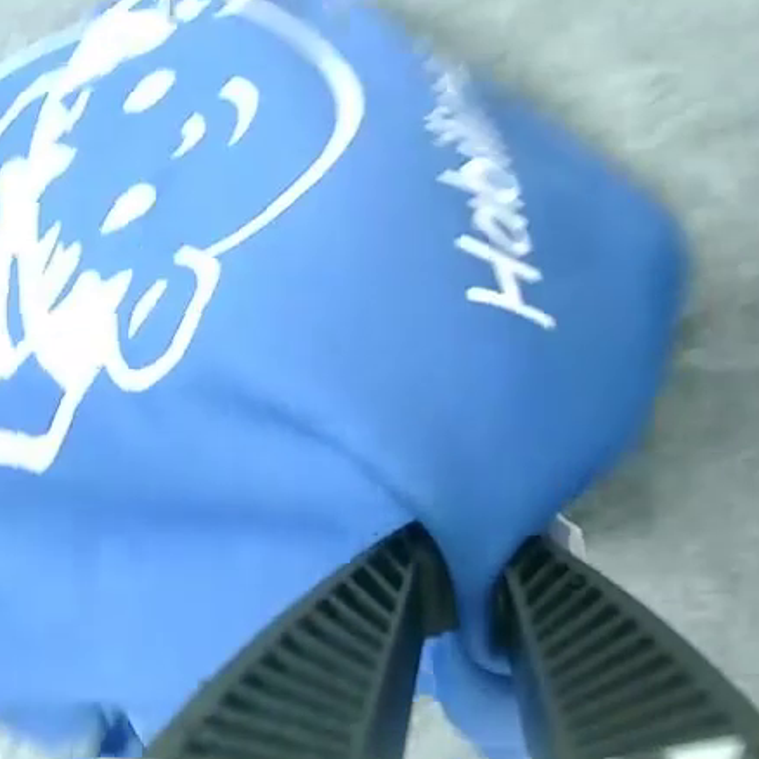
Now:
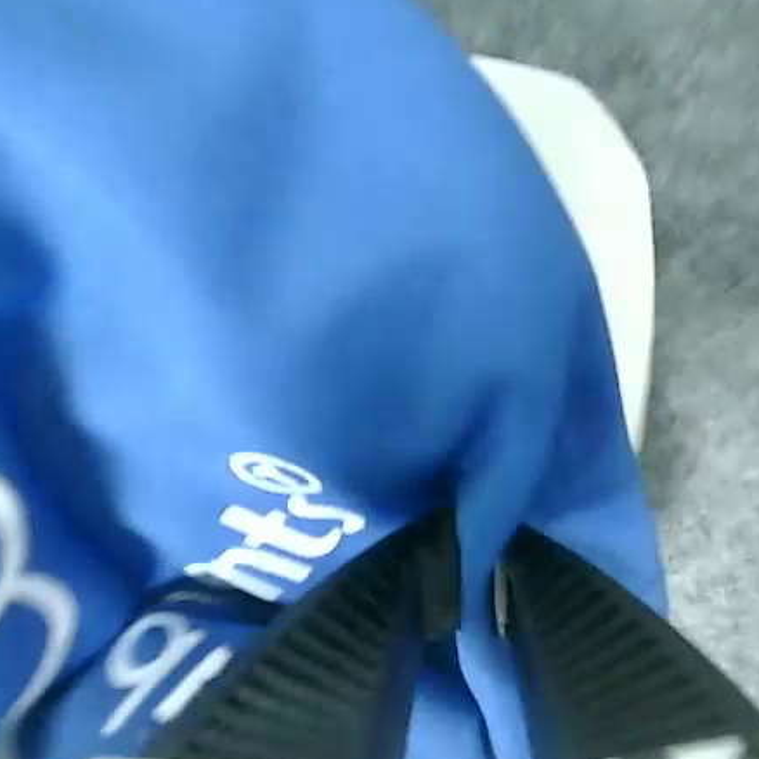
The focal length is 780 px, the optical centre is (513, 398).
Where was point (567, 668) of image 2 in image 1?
on the gripper
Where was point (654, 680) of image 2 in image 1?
on the gripper
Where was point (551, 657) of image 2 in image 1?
on the gripper
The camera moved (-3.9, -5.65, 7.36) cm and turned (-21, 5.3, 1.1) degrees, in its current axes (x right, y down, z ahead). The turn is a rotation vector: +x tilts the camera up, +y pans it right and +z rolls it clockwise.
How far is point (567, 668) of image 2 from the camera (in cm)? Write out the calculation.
Match in image 1: it moves with the camera, so can't triangulate
Depth ≈ 9.5 cm
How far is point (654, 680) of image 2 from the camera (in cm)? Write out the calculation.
Match in image 1: it moves with the camera, so can't triangulate
Depth ≈ 9.1 cm
